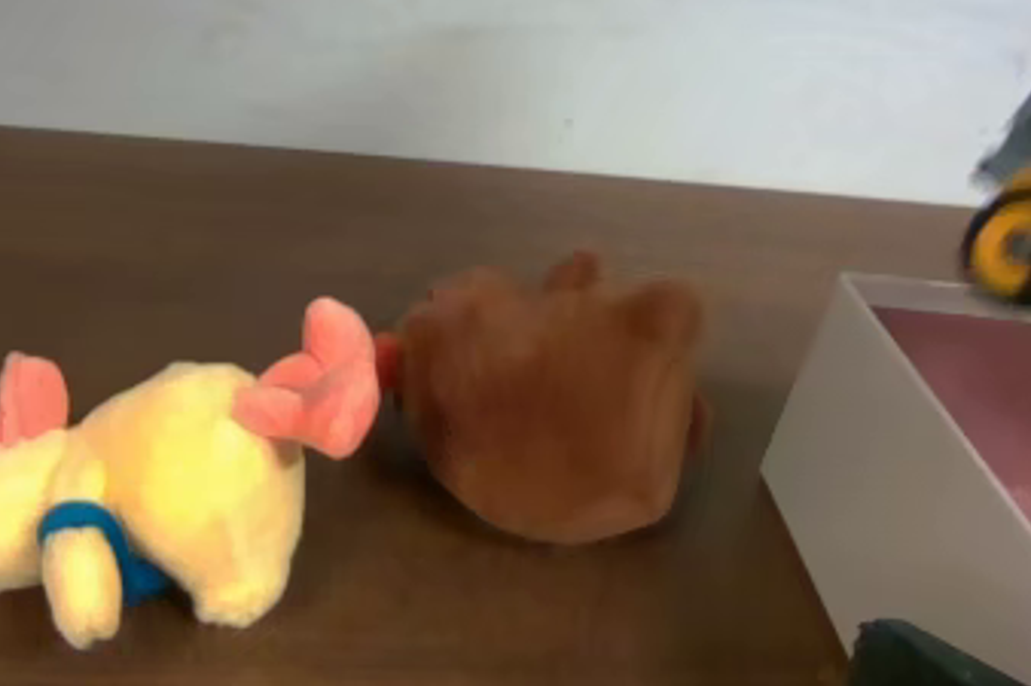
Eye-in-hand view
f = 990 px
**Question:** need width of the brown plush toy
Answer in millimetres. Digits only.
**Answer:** 103

